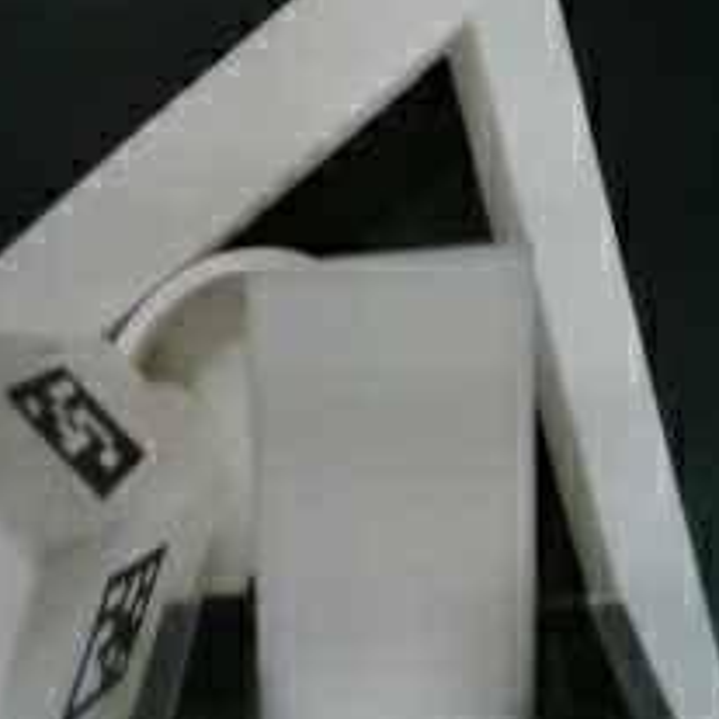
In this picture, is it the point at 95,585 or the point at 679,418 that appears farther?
the point at 679,418

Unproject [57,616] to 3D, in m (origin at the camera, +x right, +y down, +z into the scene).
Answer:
(-0.048, 0.023, 0.087)

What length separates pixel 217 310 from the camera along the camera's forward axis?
158 mm

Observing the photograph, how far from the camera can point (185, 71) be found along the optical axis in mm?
159

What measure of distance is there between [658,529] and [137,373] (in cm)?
13.6

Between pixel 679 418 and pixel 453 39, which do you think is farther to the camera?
pixel 679 418

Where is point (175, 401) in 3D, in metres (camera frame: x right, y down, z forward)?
(-0.050, 0.006, 0.149)

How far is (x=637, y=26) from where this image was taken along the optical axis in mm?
164

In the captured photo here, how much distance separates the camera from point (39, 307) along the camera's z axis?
13.4 centimetres

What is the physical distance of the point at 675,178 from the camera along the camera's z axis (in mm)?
168

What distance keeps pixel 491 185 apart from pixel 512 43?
0.082 ft

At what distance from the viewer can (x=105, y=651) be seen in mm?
110

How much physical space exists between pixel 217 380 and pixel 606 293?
10.7 centimetres

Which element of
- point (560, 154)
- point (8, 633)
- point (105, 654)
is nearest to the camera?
point (8, 633)

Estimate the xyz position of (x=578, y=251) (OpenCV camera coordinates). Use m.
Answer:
(0.055, -0.015, 0.139)

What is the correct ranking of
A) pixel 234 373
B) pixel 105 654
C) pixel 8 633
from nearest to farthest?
pixel 8 633
pixel 105 654
pixel 234 373

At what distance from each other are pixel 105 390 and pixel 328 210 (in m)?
0.069

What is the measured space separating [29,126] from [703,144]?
0.200m

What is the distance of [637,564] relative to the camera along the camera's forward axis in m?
0.145

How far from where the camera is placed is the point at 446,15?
134mm

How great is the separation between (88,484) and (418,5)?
94 mm

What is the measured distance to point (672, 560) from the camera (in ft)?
0.474

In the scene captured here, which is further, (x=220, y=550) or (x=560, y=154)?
(x=220, y=550)
